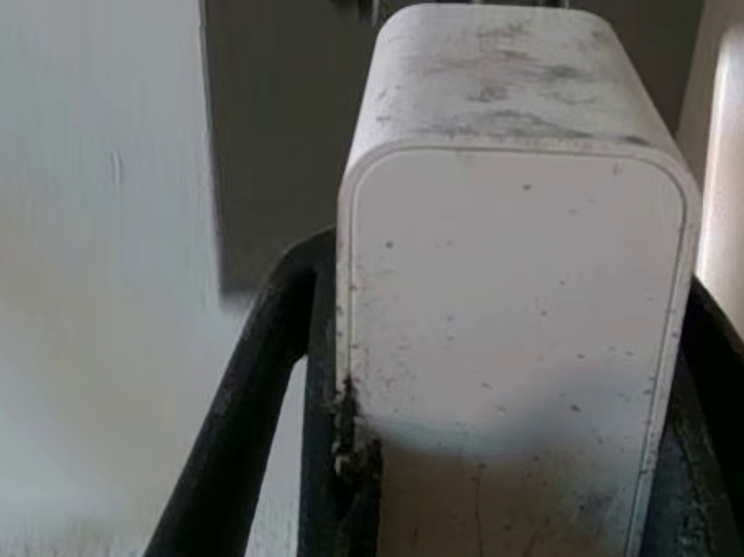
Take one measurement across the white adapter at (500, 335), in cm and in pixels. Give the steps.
Physical size ≈ 2.9 cm
Opposite edges: (338, 325), (676, 347)
Size in the image = √((676 − 338)² + (347 − 325)²) = 339 px
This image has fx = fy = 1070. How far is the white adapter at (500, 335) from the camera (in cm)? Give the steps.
Distance = focal length × physical size ÷ size in the image = 1070 × 2.9 ÷ 339 = 9.2 cm
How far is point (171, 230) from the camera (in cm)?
22.4
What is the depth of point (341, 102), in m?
0.20
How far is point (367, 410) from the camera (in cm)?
9.7
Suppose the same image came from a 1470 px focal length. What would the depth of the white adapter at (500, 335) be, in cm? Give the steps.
Distance = focal length × physical size ÷ size in the image = 1470 × 2.9 ÷ 339 = 12.6 cm
